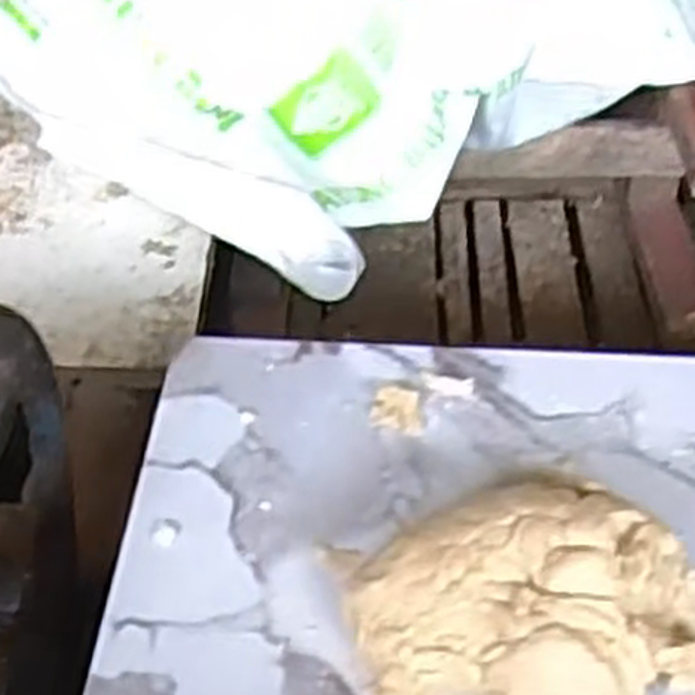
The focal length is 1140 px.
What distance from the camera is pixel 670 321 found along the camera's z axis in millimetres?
1081

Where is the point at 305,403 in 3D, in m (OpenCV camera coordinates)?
(-0.022, 0.029, 0.587)

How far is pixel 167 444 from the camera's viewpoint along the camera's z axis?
1.877 feet

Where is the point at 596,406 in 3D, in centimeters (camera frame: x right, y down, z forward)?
(12.6, 2.9, 58.4)

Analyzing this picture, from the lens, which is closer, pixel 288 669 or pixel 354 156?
pixel 288 669

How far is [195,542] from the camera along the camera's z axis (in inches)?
20.94

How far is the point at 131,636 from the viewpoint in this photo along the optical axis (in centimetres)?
49.9

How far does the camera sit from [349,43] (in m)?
1.00

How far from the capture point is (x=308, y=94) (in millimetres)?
1008

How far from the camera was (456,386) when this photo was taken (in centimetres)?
59.3

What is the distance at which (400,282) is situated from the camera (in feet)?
3.92

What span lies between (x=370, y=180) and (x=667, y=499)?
0.52m

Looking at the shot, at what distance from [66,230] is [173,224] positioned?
0.10 m

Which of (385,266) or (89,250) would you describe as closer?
(89,250)

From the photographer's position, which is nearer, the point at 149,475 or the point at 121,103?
the point at 149,475

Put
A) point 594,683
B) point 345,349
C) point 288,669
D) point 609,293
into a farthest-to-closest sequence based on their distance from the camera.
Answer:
point 609,293 → point 345,349 → point 288,669 → point 594,683

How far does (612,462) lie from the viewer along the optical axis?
22.02 inches

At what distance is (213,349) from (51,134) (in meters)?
0.53

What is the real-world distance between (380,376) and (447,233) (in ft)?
2.20

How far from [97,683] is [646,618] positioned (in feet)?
0.75

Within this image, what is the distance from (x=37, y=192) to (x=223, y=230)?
0.711 feet

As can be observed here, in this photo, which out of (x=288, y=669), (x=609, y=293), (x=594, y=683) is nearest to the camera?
(x=594, y=683)

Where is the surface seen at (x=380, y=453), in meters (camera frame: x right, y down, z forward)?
(0.016, 0.052, 0.565)
